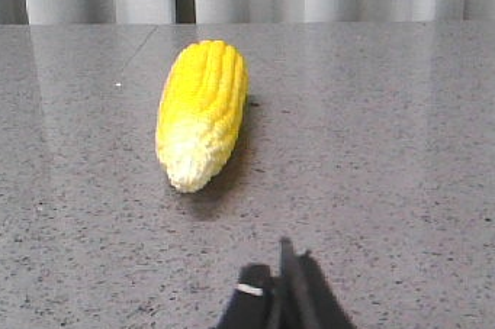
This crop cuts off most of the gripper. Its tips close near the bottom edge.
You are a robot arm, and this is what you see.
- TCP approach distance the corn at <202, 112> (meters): 0.255
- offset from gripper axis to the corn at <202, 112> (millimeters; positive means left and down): (40, 57)
